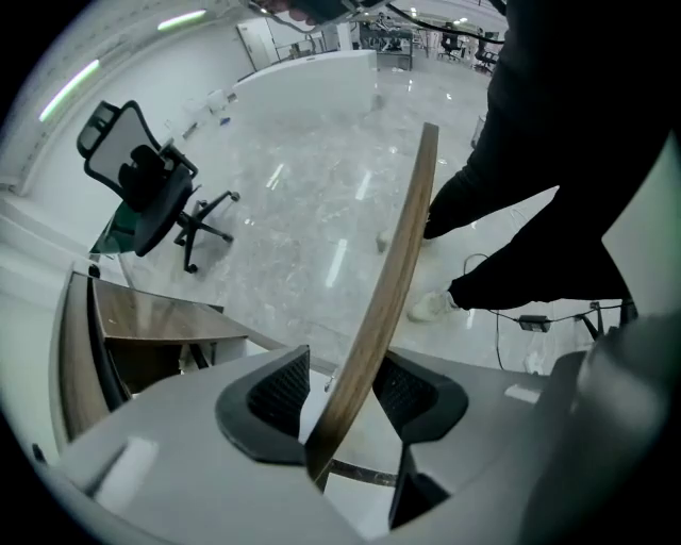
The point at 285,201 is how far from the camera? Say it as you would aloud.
nine hundred ninety-seven millimetres
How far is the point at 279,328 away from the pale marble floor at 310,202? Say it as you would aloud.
seven hundred fifty-seven millimetres
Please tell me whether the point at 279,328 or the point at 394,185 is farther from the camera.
the point at 394,185
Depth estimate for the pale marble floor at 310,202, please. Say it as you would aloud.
nine hundred sixty-one millimetres
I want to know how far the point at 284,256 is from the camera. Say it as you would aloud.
eight hundred eighty-four millimetres
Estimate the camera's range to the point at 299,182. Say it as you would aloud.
one thousand twenty-three millimetres
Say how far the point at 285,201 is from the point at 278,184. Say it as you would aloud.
one hundred ninety-seven millimetres
